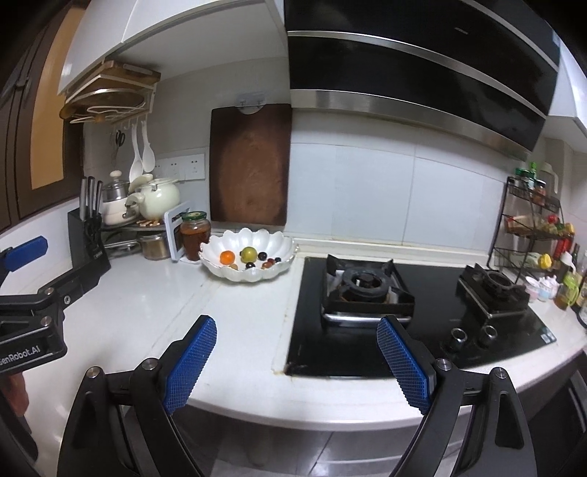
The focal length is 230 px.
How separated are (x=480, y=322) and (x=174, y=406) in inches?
24.71

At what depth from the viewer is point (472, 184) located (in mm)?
610

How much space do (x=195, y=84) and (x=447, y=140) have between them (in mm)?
885

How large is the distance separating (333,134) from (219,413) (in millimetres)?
740

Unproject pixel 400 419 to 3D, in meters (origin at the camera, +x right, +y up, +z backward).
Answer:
(0.154, -0.249, -0.241)

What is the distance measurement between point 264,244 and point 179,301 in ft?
1.146

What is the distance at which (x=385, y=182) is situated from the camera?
664 mm

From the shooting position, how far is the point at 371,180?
2.190ft

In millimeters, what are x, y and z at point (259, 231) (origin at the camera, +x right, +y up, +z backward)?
(-128, 69, -758)

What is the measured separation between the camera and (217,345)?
378 millimetres

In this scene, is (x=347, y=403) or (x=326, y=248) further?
(x=326, y=248)

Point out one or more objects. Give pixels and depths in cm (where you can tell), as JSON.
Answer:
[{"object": "spice rack", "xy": [533, 223]}, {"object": "black gas hob", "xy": [404, 301], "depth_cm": 44.6}]

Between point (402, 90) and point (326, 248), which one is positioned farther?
point (326, 248)

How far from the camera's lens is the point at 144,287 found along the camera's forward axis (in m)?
0.520

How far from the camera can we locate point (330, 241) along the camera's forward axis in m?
0.756

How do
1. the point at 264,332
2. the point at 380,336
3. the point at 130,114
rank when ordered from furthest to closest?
the point at 130,114 → the point at 264,332 → the point at 380,336

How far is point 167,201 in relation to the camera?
2.089 feet

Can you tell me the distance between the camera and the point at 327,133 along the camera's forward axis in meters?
0.621
